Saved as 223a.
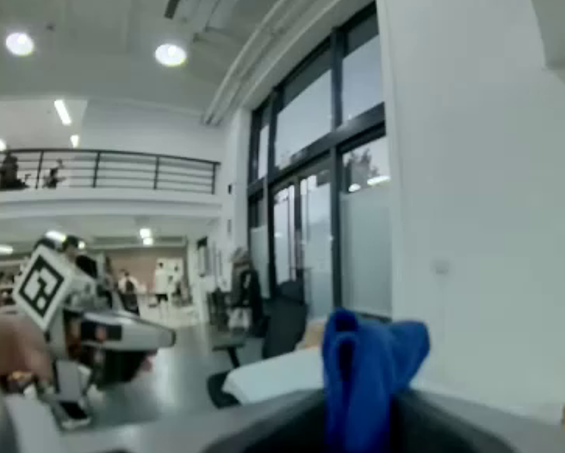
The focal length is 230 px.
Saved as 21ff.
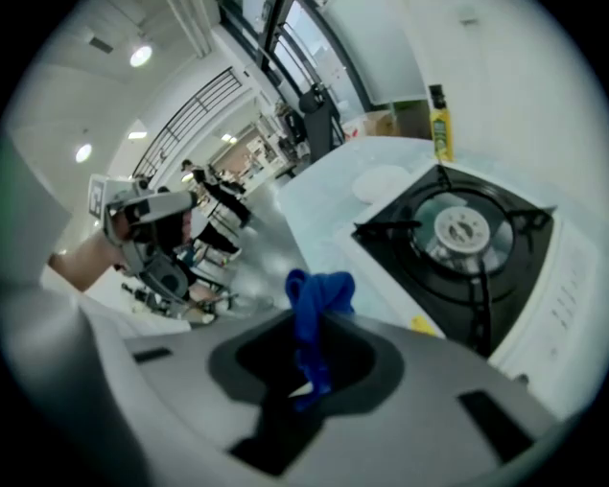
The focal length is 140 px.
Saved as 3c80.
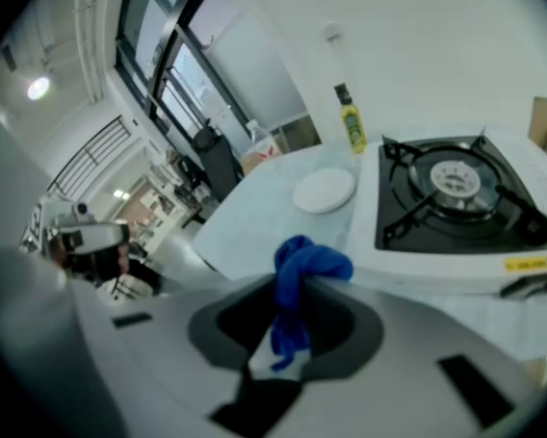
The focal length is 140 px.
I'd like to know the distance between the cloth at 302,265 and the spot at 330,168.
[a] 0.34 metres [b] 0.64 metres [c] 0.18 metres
[a] 0.34 metres
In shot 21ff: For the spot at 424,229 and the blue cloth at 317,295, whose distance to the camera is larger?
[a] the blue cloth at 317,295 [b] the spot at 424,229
[b] the spot at 424,229
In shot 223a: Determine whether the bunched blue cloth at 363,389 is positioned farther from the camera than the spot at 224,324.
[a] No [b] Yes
[a] No
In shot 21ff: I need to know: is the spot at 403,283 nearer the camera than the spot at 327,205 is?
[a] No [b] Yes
[b] Yes
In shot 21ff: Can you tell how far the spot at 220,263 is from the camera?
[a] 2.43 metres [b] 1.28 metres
[a] 2.43 metres
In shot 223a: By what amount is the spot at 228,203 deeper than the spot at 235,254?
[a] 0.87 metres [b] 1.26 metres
[a] 0.87 metres
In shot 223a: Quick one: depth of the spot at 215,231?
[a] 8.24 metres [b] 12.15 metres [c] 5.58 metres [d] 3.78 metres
[c] 5.58 metres
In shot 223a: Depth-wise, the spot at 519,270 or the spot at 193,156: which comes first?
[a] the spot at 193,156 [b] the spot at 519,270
[b] the spot at 519,270
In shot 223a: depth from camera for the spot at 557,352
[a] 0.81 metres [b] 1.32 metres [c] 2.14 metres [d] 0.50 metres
[d] 0.50 metres
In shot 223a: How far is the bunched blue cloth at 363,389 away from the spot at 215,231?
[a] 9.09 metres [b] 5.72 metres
[b] 5.72 metres
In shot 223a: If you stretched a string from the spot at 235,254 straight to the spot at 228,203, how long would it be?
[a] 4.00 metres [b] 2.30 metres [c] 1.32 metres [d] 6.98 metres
[c] 1.32 metres
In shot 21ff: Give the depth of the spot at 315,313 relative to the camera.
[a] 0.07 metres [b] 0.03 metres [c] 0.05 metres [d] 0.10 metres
[d] 0.10 metres
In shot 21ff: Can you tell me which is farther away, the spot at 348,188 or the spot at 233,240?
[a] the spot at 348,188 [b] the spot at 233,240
[b] the spot at 233,240
